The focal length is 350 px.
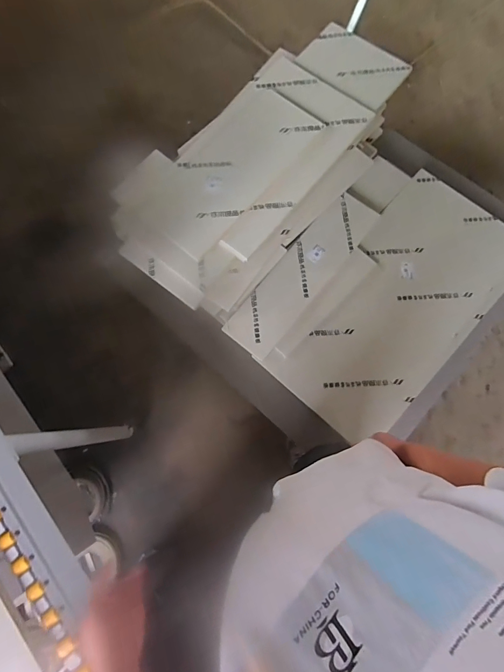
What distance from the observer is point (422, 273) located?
45.37 inches

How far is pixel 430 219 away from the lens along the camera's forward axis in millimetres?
1171

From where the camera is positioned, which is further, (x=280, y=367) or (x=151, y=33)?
(x=151, y=33)

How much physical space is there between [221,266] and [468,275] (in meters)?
0.810

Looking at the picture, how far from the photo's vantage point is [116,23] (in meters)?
2.125

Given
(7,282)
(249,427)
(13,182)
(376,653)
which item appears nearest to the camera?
(376,653)

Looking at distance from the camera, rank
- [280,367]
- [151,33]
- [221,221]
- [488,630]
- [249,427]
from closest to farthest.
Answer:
[488,630] < [221,221] < [280,367] < [249,427] < [151,33]

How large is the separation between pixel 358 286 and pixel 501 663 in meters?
1.037

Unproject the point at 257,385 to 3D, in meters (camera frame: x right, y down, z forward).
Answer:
(0.018, 0.161, 1.137)

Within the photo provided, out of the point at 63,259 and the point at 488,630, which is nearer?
the point at 488,630

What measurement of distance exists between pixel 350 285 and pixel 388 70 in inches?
26.48

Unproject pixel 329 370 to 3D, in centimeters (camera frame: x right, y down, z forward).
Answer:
(23.6, 10.5, 107.9)

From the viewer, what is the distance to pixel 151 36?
217.2cm

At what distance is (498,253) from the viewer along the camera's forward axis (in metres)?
1.184

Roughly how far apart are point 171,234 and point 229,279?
209mm

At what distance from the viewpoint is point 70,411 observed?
5.218ft

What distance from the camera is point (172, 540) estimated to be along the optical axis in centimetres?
133.7

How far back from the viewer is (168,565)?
1.316m

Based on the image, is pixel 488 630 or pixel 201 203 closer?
pixel 488 630

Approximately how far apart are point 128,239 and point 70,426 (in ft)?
3.231

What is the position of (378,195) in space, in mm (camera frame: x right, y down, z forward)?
(429, -476, 1191)

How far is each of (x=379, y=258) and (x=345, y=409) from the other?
19.97 inches

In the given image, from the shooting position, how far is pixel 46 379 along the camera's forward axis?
5.348 ft
